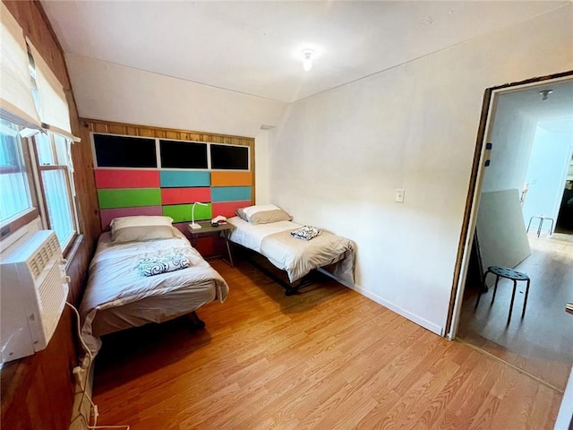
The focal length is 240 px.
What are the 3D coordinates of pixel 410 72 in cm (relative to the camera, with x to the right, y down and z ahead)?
(112, -129, 217)

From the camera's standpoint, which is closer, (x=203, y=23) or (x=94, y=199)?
(x=203, y=23)

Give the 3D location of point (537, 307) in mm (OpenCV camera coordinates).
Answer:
(2653, 979, 2539)

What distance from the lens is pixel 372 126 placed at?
8.34 ft

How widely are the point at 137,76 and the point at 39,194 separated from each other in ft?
5.65

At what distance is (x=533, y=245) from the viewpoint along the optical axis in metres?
4.47

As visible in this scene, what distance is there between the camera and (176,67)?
2338 mm

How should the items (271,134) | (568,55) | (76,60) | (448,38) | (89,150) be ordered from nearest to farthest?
(568,55), (448,38), (76,60), (89,150), (271,134)

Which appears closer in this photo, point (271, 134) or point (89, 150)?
point (89, 150)

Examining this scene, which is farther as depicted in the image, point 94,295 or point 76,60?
point 76,60

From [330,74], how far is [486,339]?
2.89 meters

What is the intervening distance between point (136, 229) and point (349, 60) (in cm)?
280

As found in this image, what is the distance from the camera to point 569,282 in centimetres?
307

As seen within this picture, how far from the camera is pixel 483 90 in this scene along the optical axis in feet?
5.77

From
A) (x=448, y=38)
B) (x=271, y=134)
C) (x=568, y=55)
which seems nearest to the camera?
(x=568, y=55)

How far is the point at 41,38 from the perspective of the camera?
1.54m

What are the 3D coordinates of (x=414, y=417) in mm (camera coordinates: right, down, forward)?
(780, 1231, 1459)

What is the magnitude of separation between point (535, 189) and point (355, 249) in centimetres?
548

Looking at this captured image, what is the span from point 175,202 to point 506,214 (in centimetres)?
485

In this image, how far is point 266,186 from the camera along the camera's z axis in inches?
171

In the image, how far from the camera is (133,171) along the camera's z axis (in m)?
3.17

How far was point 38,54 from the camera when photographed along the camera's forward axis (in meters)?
1.38

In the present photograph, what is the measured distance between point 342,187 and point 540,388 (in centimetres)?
226
